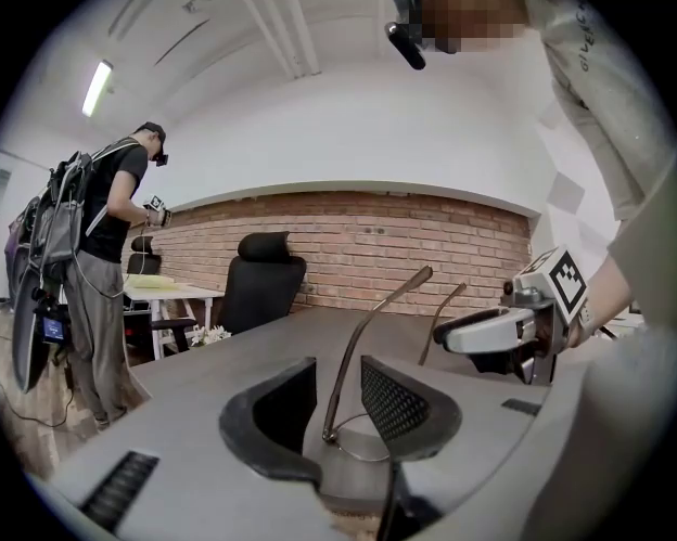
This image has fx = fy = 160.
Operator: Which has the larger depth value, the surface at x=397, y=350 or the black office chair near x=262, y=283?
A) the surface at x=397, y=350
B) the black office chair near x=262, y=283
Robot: B) the black office chair near x=262, y=283
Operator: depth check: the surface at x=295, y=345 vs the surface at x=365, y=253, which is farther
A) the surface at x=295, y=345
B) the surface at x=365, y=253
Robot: B) the surface at x=365, y=253
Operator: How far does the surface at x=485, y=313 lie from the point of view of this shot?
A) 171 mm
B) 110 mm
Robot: A) 171 mm
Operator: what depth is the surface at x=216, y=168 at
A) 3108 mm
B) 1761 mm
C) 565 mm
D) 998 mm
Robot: D) 998 mm
